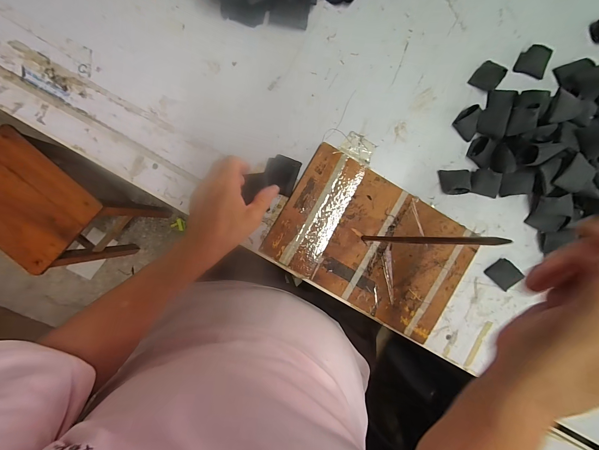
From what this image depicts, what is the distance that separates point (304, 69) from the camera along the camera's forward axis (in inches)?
14.45

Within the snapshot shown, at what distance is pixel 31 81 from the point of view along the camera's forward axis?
350mm

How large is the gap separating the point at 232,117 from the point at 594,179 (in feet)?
1.634

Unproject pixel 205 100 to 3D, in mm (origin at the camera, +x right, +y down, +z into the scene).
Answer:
(-135, -178, 362)

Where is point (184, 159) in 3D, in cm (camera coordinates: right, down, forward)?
(-16.4, -9.4, 35.9)

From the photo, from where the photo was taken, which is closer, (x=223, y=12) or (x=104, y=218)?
(x=223, y=12)

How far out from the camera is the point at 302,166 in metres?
0.365

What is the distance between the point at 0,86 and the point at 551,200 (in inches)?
30.71

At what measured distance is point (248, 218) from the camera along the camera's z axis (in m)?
0.281

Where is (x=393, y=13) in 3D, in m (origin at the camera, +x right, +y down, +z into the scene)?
(0.140, -0.313, 0.374)

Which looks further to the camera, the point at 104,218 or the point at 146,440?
the point at 104,218

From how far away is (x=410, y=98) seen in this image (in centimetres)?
37.3

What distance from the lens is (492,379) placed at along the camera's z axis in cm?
18.1

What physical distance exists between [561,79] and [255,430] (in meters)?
0.584

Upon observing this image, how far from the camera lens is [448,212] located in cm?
37.8

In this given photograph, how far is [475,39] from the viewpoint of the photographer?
379 mm

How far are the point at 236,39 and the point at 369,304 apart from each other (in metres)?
0.425

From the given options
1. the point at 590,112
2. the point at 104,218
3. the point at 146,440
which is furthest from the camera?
the point at 104,218

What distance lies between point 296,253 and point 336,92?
242mm

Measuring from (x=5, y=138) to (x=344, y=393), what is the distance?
0.949 meters

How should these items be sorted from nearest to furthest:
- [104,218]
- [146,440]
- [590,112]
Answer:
[146,440], [590,112], [104,218]

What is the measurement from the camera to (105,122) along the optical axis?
354 millimetres
